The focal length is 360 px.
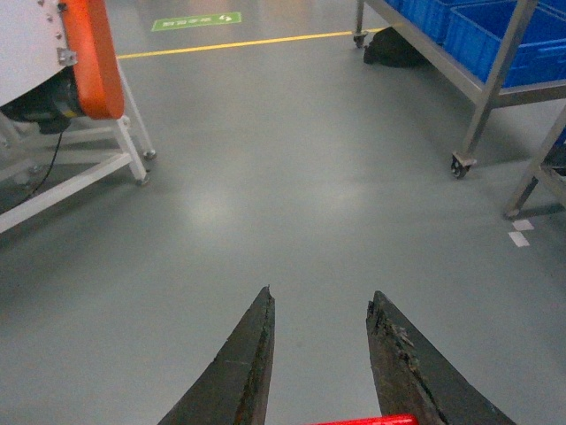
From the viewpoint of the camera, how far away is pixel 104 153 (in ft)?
5.01

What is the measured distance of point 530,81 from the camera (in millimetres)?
1290

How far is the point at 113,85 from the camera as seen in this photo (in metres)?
1.21

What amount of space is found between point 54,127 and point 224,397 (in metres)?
1.49

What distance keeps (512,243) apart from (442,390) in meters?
1.46

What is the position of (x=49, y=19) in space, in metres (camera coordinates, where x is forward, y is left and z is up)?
(1.026, 0.697, 0.591)

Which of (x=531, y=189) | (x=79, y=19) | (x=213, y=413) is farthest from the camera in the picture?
(x=531, y=189)

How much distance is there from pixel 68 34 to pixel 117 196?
684 millimetres

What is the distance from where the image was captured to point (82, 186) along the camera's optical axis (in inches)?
55.41

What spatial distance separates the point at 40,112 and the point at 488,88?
1.55m

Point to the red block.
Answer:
(369,422)

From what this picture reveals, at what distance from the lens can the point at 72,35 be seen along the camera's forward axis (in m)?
1.08

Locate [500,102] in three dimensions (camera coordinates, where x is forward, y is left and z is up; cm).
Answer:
(128.2, -77.3, 43.9)

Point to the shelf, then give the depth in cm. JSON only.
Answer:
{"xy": [495, 66], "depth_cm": 119.9}

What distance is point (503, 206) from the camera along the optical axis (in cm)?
140.9

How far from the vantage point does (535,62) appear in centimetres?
123.3

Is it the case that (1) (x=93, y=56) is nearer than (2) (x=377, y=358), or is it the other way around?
(2) (x=377, y=358)

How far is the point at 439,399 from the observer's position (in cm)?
6.3

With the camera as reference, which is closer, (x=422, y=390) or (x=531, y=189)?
(x=422, y=390)
